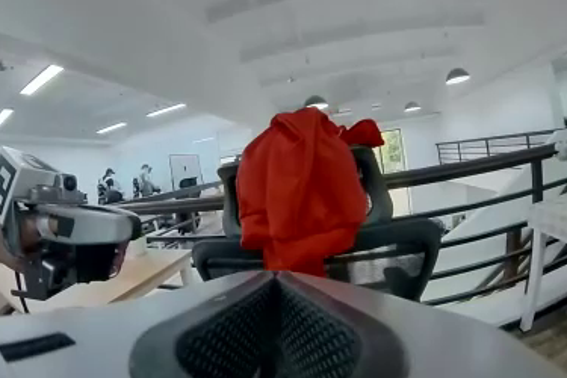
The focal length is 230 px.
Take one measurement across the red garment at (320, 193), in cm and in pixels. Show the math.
Real size ≈ 18.1 cm
Opposite edges: (237, 175), (366, 204)
Size in pixels = √((366 − 237)² + (204 − 175)²) = 132 px
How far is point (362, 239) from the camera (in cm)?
36.6
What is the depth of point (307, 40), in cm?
413.8
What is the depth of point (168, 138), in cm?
602.6
